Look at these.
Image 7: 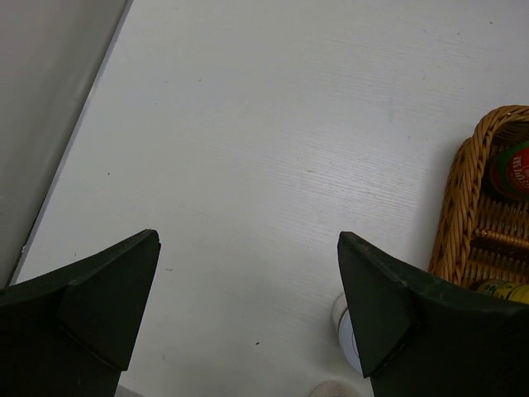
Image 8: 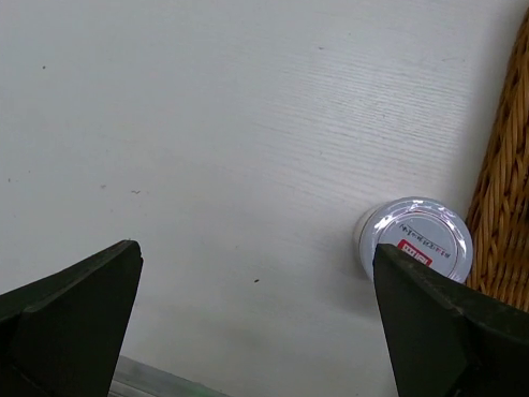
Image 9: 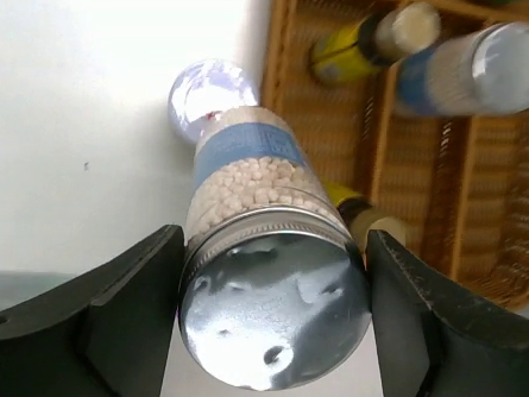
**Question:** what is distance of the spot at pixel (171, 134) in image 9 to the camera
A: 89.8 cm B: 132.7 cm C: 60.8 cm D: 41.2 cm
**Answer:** D

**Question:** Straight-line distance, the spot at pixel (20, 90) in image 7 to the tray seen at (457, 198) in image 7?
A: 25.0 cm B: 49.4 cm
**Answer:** B

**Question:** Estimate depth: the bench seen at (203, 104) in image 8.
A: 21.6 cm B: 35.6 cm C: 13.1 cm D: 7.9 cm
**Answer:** B

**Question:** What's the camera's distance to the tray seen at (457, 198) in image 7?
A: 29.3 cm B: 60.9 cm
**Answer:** A

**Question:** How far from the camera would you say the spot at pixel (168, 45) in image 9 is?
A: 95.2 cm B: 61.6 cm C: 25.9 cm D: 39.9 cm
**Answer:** D

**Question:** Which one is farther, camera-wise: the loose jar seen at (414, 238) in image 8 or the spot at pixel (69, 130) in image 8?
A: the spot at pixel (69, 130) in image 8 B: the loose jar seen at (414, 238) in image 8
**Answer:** A

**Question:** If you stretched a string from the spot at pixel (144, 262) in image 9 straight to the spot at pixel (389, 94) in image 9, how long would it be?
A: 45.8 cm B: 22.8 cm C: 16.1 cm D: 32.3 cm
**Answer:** D

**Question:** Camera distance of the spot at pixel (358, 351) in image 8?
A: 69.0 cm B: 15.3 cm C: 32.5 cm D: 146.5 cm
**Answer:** C

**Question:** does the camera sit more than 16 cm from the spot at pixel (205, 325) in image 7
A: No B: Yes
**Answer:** B

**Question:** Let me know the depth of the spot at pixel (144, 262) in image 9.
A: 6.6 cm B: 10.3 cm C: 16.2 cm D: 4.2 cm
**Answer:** B

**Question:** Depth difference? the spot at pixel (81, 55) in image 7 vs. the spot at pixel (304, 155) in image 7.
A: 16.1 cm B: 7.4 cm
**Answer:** B

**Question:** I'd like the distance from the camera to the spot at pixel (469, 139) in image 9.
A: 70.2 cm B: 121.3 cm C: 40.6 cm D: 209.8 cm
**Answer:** C

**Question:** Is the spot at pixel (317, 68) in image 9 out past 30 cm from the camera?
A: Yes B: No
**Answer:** A

